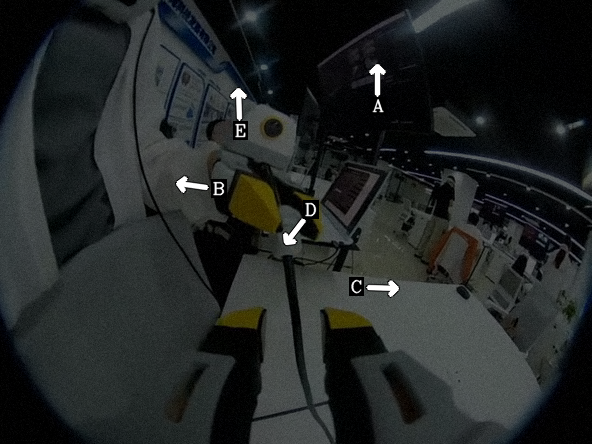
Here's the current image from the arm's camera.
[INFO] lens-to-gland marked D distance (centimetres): 10.9
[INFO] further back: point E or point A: point E
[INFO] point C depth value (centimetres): 65.5
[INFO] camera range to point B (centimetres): 23.8
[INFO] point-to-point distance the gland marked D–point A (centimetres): 59.2
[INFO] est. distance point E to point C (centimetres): 397.1
